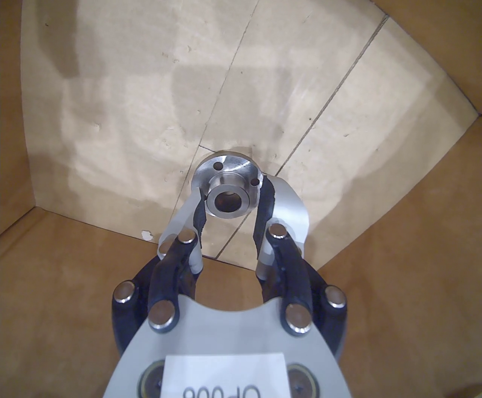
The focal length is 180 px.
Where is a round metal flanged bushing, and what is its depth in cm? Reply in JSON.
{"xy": [228, 178], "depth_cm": 12.2}
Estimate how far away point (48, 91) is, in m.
0.100
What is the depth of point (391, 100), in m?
0.105
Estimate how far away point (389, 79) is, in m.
0.098
